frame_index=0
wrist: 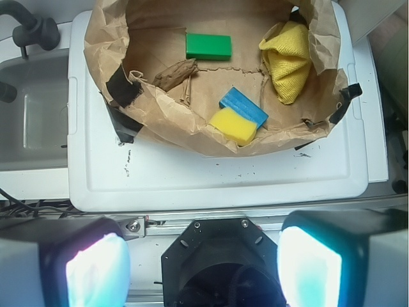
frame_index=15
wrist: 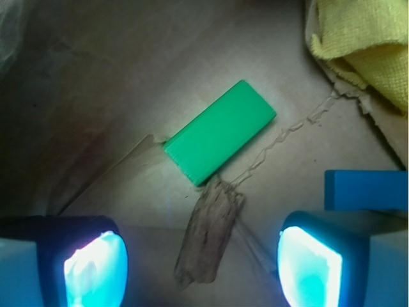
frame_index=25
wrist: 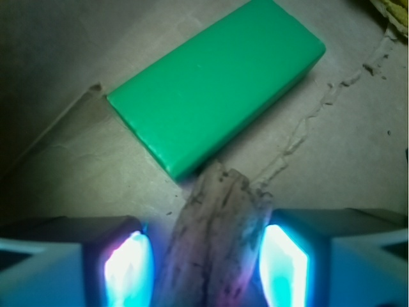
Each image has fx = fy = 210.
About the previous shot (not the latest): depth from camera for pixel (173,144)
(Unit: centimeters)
11.5 centimeters
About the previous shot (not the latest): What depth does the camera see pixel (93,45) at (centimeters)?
10.0 centimeters
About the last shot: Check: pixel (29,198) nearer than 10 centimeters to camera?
Yes
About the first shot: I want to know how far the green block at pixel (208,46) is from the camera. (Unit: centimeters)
27.7 centimeters
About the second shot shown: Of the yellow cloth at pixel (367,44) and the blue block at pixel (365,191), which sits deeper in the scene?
The blue block
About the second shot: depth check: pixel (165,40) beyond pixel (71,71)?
Yes
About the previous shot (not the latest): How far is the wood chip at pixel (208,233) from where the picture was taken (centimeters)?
11.0 centimeters
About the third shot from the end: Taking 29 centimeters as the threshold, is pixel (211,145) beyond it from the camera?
No
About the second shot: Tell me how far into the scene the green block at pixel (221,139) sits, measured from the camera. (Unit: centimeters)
11.5 centimeters
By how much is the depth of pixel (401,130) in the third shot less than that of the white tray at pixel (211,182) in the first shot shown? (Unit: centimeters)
21.4 centimeters
